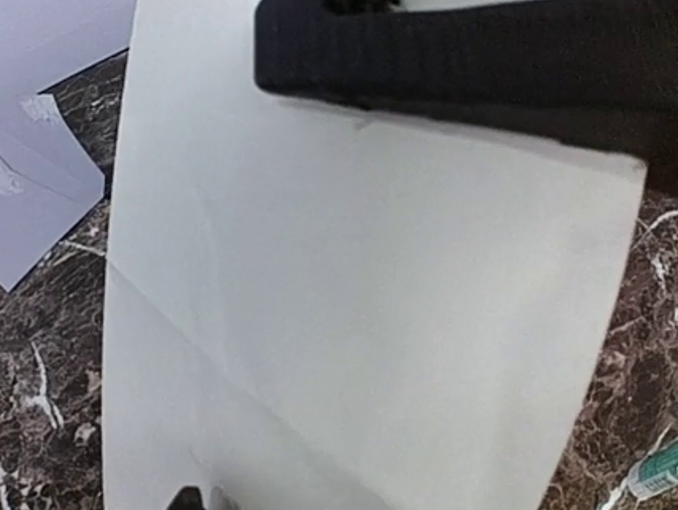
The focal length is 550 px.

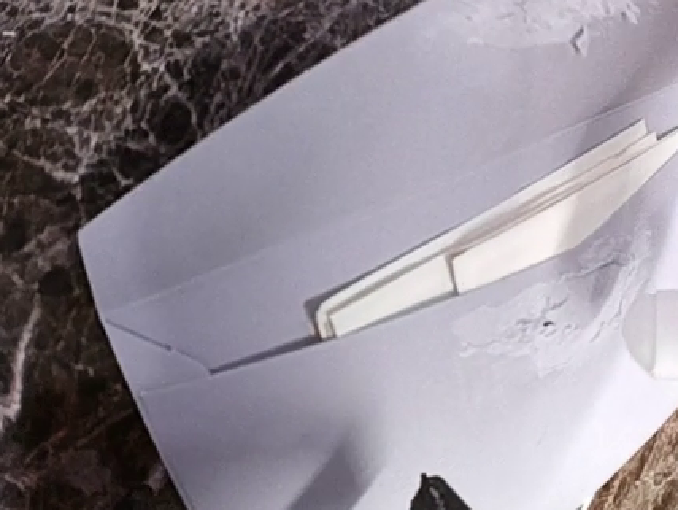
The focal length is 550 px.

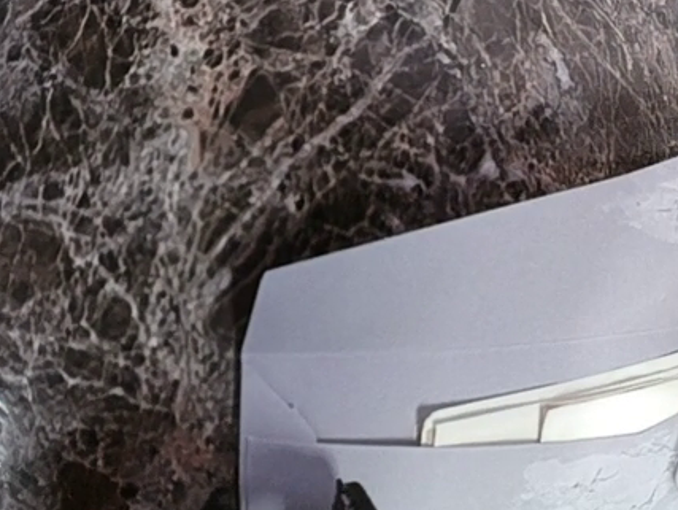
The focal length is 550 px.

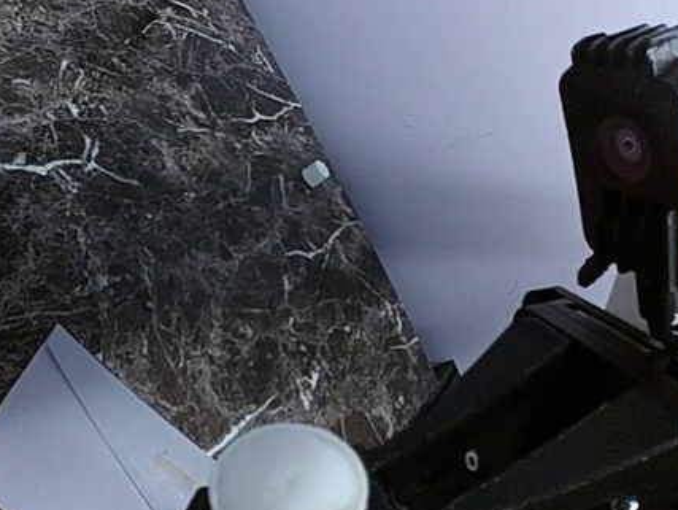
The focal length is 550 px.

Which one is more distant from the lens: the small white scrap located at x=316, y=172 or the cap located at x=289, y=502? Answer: The small white scrap
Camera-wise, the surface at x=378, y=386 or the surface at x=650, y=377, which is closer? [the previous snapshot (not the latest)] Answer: The surface at x=378, y=386
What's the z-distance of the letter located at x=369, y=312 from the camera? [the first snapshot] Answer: Around 7 cm
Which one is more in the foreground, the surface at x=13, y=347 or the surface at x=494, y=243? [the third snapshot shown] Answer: The surface at x=13, y=347
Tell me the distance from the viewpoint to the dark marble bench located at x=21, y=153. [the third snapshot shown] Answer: Around 8 cm
